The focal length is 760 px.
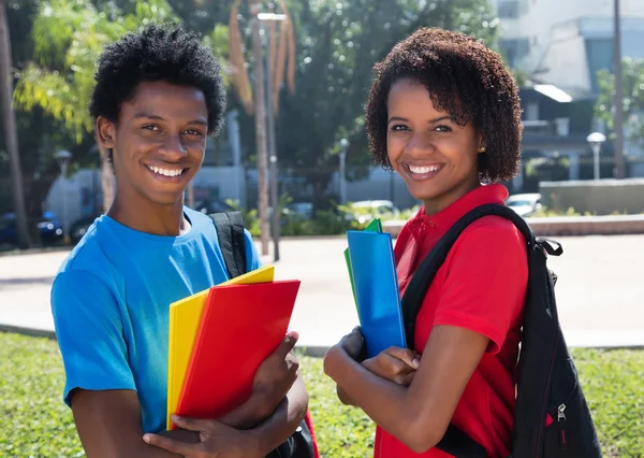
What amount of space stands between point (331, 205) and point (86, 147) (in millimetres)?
9251

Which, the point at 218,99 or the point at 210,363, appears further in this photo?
the point at 218,99

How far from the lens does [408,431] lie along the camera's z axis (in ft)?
5.57

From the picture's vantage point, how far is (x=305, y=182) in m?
29.5

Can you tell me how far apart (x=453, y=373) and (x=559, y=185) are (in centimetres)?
2171

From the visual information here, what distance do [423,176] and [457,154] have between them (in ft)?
0.35

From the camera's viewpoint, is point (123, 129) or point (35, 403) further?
point (35, 403)

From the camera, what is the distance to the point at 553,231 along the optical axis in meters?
18.6

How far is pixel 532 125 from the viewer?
39219 mm

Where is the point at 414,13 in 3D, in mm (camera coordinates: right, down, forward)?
(3511, -8138, 28891)

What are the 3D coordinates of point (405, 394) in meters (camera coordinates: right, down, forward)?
(0.19, 0.37, 1.72)

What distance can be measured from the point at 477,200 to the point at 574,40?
48.7 meters

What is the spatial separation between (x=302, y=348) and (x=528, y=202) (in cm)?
1982

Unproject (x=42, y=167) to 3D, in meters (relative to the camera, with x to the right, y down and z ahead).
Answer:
(-10.29, -2.27, 28.12)

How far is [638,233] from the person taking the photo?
60.5 feet

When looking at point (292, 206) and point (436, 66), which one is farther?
point (292, 206)

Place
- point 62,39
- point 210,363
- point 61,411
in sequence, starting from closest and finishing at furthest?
point 210,363 → point 61,411 → point 62,39

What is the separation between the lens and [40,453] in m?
4.34

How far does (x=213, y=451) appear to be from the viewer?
165 cm

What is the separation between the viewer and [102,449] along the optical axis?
5.33 feet

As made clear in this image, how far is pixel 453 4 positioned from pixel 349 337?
28096 millimetres

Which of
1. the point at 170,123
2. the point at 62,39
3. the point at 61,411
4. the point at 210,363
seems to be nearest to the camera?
the point at 210,363

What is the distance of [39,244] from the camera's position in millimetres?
25266
